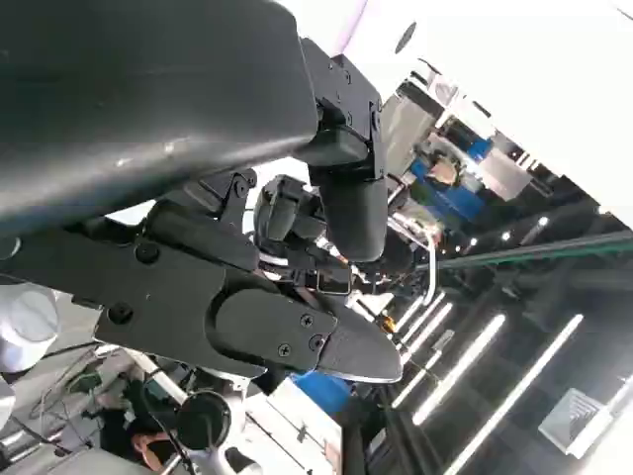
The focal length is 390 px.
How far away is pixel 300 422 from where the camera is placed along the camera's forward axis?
4.76 metres

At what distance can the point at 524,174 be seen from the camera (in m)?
5.52

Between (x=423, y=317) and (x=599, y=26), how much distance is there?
5726mm

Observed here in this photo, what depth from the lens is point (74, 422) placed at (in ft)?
8.25

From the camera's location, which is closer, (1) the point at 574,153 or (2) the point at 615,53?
(2) the point at 615,53

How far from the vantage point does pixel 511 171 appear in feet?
18.16

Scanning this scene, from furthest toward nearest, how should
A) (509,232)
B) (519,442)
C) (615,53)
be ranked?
(509,232), (519,442), (615,53)

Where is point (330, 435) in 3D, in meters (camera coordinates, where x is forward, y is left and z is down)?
(5.047, -0.115, 2.572)

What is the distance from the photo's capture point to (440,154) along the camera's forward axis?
18.284 ft

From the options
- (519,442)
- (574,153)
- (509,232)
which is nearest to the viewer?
(574,153)

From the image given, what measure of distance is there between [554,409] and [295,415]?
289.3 centimetres

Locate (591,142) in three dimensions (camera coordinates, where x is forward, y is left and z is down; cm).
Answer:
(69.0, -48.4, -17.3)

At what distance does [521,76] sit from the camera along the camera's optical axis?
2.271 feet

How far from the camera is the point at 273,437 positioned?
13.715ft

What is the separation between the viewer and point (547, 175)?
5417 mm

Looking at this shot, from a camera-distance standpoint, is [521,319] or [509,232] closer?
[521,319]

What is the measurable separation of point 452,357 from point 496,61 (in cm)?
523.7

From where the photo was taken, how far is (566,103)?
2.173 ft

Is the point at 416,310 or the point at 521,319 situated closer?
the point at 521,319

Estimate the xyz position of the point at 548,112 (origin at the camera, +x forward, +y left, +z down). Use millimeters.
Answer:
(716, -420, -236)

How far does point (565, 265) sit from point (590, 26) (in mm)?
4560

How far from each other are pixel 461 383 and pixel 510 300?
121.9 centimetres

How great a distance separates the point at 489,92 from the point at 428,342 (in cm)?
543.3
